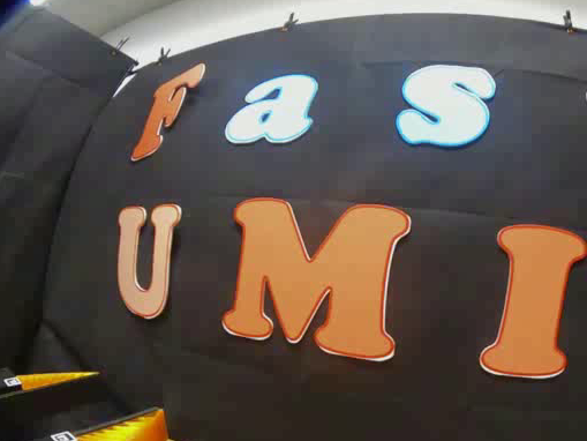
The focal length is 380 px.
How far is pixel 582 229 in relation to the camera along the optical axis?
473 mm

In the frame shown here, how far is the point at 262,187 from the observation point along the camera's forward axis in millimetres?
757

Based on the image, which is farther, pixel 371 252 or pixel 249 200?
pixel 249 200

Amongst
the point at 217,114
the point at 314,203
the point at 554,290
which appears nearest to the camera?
the point at 554,290

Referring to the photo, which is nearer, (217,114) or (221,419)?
(221,419)

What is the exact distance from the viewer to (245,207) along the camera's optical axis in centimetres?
75.9

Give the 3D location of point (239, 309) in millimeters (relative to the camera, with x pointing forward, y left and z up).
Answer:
(714, 114, -191)

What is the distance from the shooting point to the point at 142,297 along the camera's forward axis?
86.3cm

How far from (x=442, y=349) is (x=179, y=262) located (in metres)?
0.593

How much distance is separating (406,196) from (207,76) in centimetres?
70.3

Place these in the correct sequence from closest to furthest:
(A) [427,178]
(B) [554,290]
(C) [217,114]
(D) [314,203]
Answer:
(B) [554,290]
(A) [427,178]
(D) [314,203]
(C) [217,114]

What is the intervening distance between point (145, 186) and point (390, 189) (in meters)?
0.645

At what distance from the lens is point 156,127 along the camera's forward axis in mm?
987

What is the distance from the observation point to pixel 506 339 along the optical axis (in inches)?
19.16

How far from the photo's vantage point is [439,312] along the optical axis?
0.546 m

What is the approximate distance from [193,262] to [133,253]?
237mm

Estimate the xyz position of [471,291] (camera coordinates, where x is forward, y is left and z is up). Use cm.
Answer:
(53.1, -28.3, -12.5)

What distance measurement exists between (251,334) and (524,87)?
29.97 inches

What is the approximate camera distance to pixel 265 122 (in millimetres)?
806

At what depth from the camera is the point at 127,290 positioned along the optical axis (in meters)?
0.898

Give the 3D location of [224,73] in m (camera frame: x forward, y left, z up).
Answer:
(0.921, 0.221, 0.451)

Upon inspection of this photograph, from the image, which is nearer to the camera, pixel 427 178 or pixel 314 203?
pixel 427 178

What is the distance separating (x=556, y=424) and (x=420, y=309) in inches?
13.49
